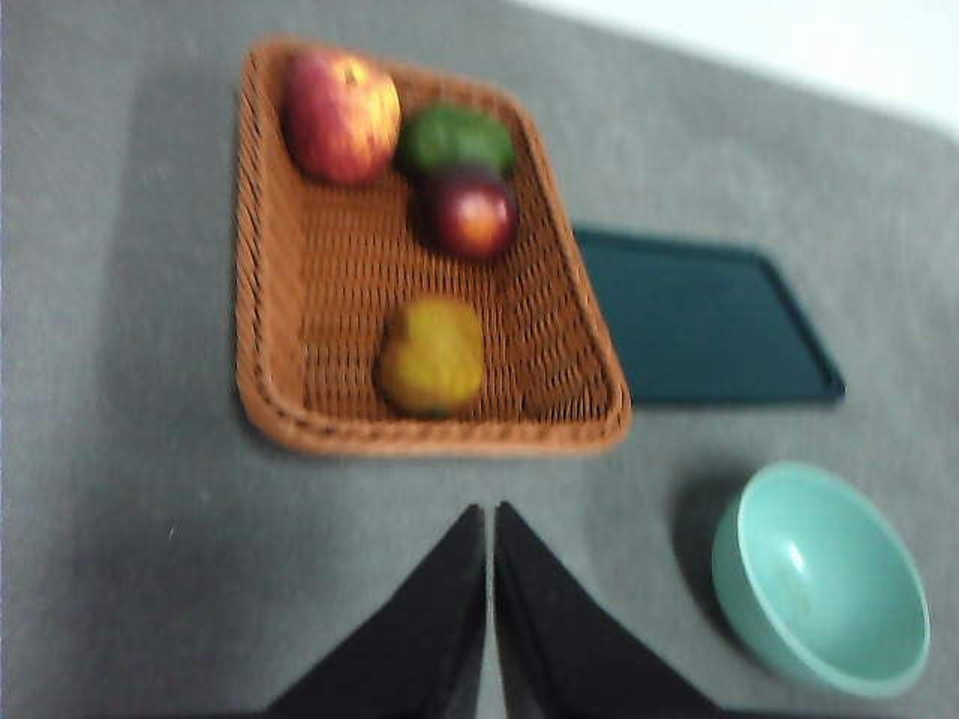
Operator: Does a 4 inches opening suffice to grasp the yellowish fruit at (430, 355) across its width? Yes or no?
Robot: yes
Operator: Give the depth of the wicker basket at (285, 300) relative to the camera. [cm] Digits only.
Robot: 35.0
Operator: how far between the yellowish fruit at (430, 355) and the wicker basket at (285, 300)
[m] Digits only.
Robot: 0.082
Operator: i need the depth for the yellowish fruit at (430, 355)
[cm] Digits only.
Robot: 33.8
